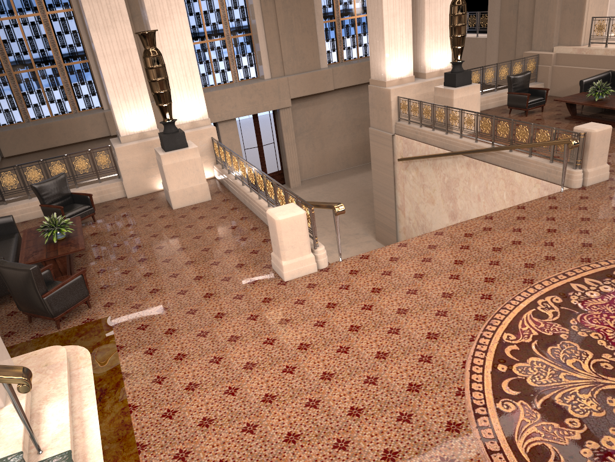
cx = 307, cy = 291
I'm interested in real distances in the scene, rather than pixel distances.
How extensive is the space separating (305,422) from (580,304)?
306 cm

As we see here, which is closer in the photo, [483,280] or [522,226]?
[483,280]

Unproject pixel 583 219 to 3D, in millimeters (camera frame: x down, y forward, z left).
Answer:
(-950, 6935, -3617)

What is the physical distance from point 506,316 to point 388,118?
783 cm

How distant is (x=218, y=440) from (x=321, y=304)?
2.13 metres

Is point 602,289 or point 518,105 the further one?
point 518,105

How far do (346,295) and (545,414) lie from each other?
254 cm

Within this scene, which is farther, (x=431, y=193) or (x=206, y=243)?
(x=431, y=193)

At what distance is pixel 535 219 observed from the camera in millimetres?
7116

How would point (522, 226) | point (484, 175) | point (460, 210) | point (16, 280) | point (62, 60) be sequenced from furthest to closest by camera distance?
point (62, 60), point (460, 210), point (484, 175), point (522, 226), point (16, 280)

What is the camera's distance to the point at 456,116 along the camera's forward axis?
9.98 metres

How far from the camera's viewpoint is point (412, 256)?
6619 mm

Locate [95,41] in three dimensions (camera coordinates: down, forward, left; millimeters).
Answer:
(-4330, 9179, 3683)

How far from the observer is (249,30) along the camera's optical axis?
55.8ft

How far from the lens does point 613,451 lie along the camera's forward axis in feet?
12.1

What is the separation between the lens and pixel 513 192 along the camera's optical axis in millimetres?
9003

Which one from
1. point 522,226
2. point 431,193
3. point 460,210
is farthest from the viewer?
point 431,193

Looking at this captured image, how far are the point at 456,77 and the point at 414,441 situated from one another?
887 cm

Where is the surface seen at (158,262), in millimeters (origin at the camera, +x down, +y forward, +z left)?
(-409, 7413, 2083)

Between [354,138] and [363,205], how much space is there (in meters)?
4.33

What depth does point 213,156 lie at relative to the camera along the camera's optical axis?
10534 millimetres

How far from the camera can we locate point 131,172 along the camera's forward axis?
10.0 metres

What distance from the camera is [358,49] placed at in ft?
61.3
